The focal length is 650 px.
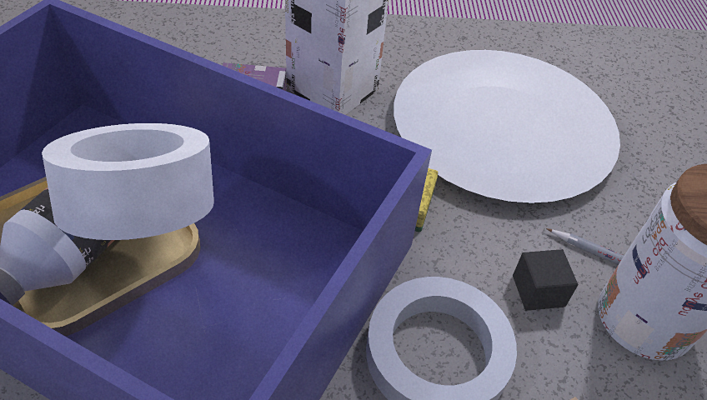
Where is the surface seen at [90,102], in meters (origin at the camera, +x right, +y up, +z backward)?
(-0.268, 0.099, -0.660)

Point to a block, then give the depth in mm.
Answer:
(544, 279), 520 mm

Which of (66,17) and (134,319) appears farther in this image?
(66,17)

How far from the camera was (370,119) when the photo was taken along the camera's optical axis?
0.69 m

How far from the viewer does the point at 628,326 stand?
1.649 feet

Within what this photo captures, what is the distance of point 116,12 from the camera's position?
786mm

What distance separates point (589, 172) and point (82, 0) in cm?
62.5

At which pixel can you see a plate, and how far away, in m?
(508, 126), 0.687 m

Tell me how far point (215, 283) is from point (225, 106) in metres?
0.15

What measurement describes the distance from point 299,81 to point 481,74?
0.683ft

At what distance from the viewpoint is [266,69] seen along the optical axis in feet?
2.26

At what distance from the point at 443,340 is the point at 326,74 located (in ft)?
0.95

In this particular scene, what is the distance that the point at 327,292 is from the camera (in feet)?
1.31

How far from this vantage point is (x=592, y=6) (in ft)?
6.92

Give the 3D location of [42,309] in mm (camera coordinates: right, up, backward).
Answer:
(-243, -86, -507)

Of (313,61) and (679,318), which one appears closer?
(679,318)

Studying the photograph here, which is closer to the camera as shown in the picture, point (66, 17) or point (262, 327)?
point (262, 327)

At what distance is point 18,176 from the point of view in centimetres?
60.0

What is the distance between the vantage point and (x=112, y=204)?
415 mm
